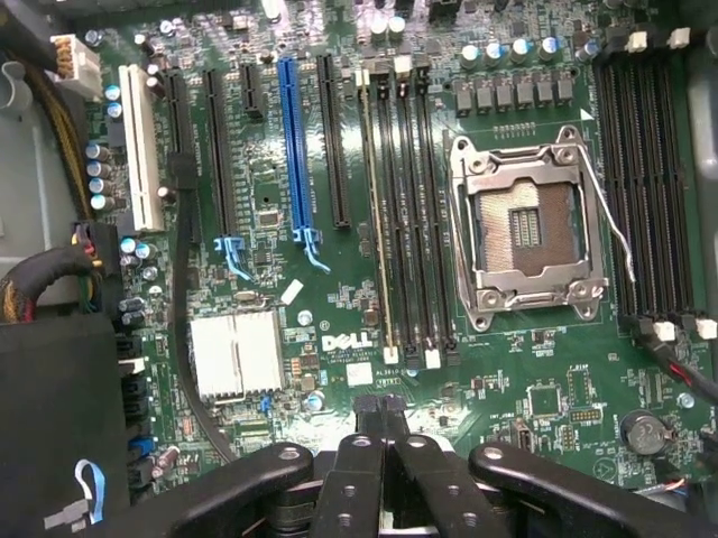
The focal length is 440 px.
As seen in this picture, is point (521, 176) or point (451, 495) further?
point (521, 176)

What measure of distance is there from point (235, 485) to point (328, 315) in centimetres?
15.3

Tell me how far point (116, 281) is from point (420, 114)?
0.184m

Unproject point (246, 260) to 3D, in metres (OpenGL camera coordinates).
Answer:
(-0.060, 0.008, -0.240)

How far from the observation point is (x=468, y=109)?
229 mm

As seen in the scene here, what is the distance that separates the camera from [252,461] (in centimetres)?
9.6

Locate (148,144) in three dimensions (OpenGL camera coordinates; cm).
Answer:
(-11.0, 6.9, -23.2)

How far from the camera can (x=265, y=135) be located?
9.40 inches

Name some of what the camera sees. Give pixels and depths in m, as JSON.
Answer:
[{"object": "open CPU socket", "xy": [528, 231], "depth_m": 0.232}]

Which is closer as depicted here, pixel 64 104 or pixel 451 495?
pixel 451 495

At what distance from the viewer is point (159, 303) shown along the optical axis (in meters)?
0.242

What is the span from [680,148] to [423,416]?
0.644ft

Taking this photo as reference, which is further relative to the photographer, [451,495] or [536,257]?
[536,257]

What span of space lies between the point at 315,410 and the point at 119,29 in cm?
23.6

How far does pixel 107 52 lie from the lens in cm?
24.2

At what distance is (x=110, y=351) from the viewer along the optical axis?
215mm

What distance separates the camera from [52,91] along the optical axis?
0.216 metres

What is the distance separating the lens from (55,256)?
0.590ft
